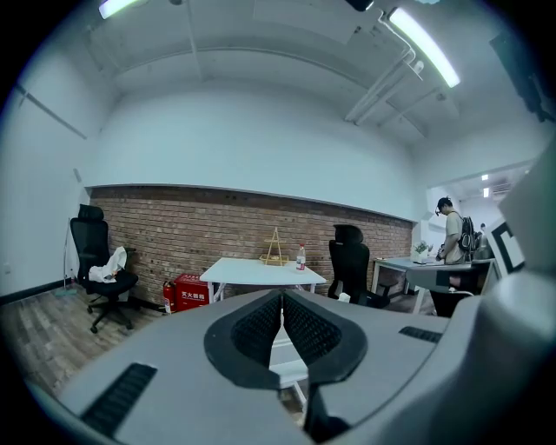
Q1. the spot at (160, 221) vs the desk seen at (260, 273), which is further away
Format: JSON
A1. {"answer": "spot at (160, 221)"}

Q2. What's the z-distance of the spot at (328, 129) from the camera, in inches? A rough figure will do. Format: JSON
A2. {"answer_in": 56}

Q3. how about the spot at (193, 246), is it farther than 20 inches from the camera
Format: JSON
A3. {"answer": true}

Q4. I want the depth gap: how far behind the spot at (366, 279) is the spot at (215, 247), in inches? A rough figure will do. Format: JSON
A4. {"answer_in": 13}

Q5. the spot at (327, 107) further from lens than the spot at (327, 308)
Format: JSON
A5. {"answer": true}

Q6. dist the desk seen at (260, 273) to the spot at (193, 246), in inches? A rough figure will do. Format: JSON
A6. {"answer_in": 31}

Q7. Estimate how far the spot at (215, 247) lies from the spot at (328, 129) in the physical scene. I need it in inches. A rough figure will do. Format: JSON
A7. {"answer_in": 76}

